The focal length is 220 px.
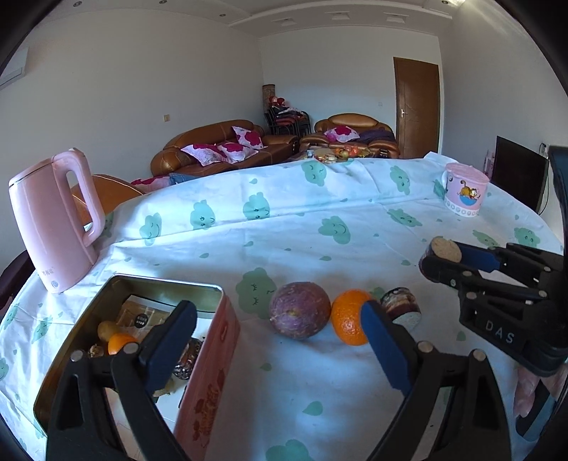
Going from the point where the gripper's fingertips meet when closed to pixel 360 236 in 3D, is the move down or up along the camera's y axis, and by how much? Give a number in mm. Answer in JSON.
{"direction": "up", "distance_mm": 44}

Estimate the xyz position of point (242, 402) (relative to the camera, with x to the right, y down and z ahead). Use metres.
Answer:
(-0.026, 0.119, 0.128)

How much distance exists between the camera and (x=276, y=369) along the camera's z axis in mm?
150

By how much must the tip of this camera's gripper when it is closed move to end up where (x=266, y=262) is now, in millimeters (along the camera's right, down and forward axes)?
(-14, -11, 130)

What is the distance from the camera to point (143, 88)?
5.411 ft

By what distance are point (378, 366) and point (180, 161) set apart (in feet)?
7.840

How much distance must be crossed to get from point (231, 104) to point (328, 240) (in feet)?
11.970

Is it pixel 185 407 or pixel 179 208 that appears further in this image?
pixel 179 208

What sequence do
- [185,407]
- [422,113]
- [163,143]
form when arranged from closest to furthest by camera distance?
[185,407], [163,143], [422,113]

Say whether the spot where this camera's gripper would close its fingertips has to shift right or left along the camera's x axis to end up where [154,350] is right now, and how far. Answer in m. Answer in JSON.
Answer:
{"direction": "left", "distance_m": 0.046}

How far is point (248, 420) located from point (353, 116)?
4.055m

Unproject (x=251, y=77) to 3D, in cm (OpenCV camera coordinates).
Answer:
(-51.1, -314.2, 323.9)

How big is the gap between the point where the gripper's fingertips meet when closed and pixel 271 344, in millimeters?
65

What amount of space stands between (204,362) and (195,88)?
3.311m

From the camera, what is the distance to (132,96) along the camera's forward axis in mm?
1576

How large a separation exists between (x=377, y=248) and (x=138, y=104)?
269.2cm

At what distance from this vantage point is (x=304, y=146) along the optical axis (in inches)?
122.04

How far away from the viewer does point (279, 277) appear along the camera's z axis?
0.238 metres

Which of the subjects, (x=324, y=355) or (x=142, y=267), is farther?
(x=142, y=267)

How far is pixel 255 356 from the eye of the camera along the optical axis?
16.2cm

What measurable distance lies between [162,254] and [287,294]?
0.223m

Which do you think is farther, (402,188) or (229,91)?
(229,91)

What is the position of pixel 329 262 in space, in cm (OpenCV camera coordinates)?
(6.1, 2.3, 25.0)

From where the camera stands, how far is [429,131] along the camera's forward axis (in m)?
2.937

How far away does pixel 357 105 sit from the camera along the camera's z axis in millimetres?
3253

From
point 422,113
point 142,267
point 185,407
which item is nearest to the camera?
point 185,407

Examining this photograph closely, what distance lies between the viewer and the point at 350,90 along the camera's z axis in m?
3.141
